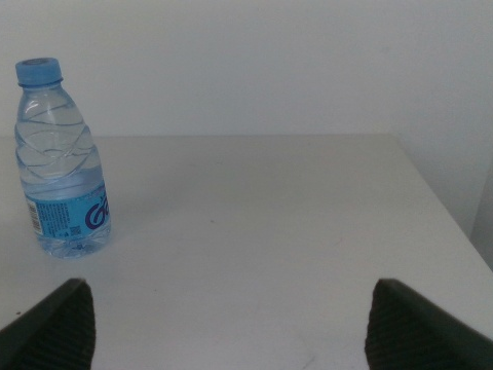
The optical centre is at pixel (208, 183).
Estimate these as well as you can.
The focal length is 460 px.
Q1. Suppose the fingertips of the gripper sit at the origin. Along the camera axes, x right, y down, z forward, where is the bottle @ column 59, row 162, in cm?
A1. -12.3, -4.8, 24.5

